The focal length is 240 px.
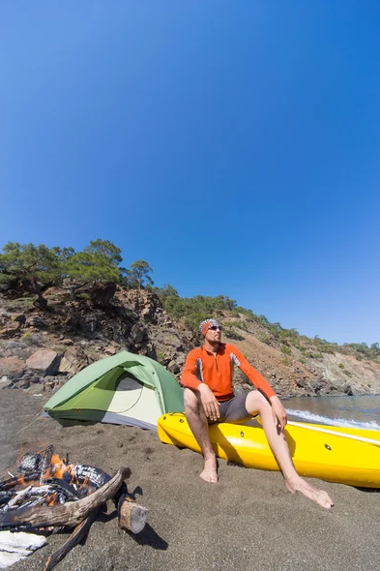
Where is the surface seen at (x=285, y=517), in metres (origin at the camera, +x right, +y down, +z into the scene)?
(0.81, 1.96, 2.04)

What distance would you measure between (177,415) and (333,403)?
19.7 metres

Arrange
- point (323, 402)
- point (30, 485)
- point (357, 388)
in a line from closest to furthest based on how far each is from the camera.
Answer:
point (30, 485) → point (323, 402) → point (357, 388)

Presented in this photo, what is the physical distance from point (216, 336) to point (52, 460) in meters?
2.27

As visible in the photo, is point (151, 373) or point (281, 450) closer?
point (281, 450)

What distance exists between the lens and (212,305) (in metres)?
43.8

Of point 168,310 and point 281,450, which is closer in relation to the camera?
point 281,450

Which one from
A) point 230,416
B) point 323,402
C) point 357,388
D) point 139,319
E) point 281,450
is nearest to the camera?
point 281,450

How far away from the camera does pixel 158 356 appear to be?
19792 mm

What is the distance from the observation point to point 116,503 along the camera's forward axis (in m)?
1.84

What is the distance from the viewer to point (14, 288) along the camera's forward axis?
58.4 feet

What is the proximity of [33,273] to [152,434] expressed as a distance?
53.8ft

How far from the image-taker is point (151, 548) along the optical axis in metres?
1.67

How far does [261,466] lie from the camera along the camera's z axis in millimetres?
2909

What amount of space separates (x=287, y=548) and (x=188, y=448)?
2.09 metres

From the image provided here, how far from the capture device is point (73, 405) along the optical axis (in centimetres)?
480

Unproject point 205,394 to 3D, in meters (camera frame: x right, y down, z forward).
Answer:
(0.17, 1.22, 2.70)

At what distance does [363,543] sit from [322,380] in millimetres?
31921

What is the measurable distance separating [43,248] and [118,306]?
8.37 meters

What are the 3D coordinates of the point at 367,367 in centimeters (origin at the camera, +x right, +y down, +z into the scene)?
(2894, 1352, 3951)

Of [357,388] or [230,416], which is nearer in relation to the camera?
[230,416]

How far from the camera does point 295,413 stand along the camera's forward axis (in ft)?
41.2

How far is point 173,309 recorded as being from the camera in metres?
30.8
